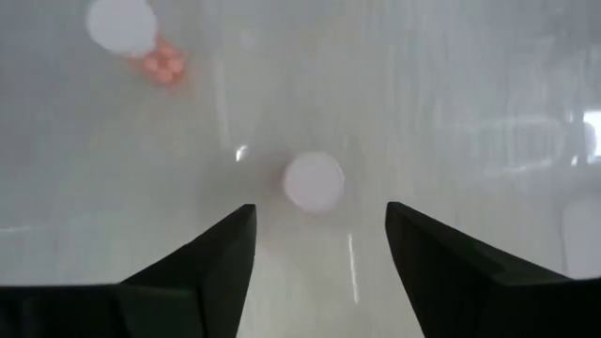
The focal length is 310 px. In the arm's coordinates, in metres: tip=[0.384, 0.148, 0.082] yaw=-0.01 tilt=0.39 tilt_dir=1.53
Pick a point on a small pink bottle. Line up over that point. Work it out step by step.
Small pink bottle: at (122, 19)
Spot straight below the gripper: (322, 212)
Offset right in the picture ≈ -0.086 m
Offset up in the picture ≈ 0.081 m
Picture right, in the arm's axes = (cos(yaw), sin(yaw)) = (cos(-0.01), sin(-0.01)) = (1.000, -0.010)
Picture up, in the arm's axes = (-sin(yaw), cos(yaw)) = (0.010, 1.000)
Move = offset right × picture right + offset up × picture up = -0.086 × (1.000, -0.010) + 0.081 × (0.010, 1.000) = (-0.085, 0.082) m
Target = tip + move = (0.384, 0.148) + (-0.085, 0.082) = (0.299, 0.230) m
Distance to move = √((-0.085)² + 0.082²) = 0.118 m
Lined up to begin with (within 0.02 m)? 0.118 ≥ 0.02, so no
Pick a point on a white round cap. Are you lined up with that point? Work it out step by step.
White round cap: at (310, 164)
Spot straight below the gripper: (322, 212)
Offset right in the picture ≈ -0.005 m
Offset up in the picture ≈ 0.020 m
Picture right, in the arm's axes = (cos(yaw), sin(yaw)) = (cos(-0.01), sin(-0.01)) = (1.000, -0.010)
Picture up, in the arm's axes = (-sin(yaw), cos(yaw)) = (0.010, 1.000)
Move = offset right × picture right + offset up × picture up = -0.005 × (1.000, -0.010) + 0.020 × (0.010, 1.000) = (-0.005, 0.020) m
Target = tip + move = (0.384, 0.148) + (-0.005, 0.020) = (0.379, 0.168) m
Distance to move = √((-0.005)² + 0.020²) = 0.021 m
Lined up (within 0.02 m)? 0.021 ≥ 0.02, so no
